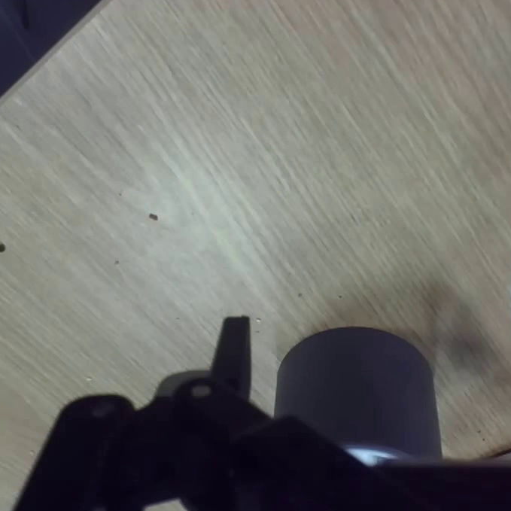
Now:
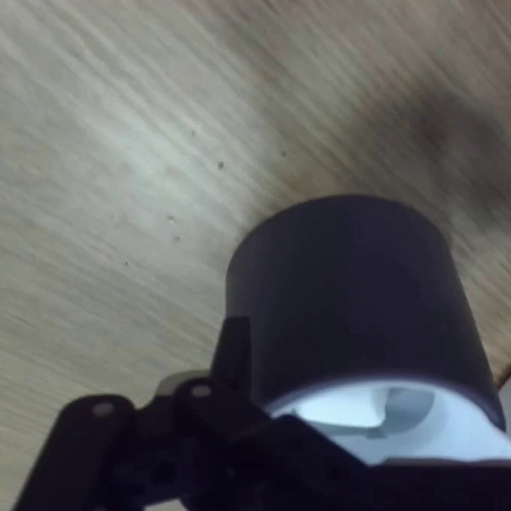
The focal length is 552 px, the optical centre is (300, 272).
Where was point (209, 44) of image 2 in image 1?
[314, 231]
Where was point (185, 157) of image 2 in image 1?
[279, 286]
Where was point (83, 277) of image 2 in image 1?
[188, 342]
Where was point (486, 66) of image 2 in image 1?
[471, 274]
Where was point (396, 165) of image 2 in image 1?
[407, 317]
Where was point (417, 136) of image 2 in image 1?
[423, 303]
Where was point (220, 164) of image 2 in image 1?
[299, 294]
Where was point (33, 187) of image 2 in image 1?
[181, 283]
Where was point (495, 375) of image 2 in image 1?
hidden
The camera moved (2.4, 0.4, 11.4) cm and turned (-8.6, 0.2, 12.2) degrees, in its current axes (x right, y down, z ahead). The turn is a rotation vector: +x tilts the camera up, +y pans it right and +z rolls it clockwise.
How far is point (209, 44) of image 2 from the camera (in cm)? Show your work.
Same point in image 1: (314, 231)
Lens distortion: small
Corrected for the turn = (314, 231) rotated by (8.6, -0.2, -12.2) degrees = (294, 145)
Disparity in y = 145 − 44 = 101 px
Pixels from centre = 145 − 272 = -127 px
Depth = (focal length × move down − pixels from centre × move ahead) / disparity = (552 × 0.4 − (-127) × 11.4) / 101 = (220.8 − (-1447.8)) / 101 = 1668.6 / 101 = 16.5 cm
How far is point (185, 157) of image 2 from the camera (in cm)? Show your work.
Same point in image 1: (279, 286)
Lens distortion: small
Corrected for the turn = (279, 286) rotated by (8.6, -0.2, -12.2) degrees = (272, 208)
Disparity in x = 272 − 185 = 87 px
Pixels from centre = 272 − 300 = -28 px
Depth = (focal length × move right − pixels from centre × move ahead) / disparity = (552 × 2.4 − (-28) × 11.4) / 87 = (1324.8 − (-319.2)) / 87 = 1644 / 87 = 18.9 cm
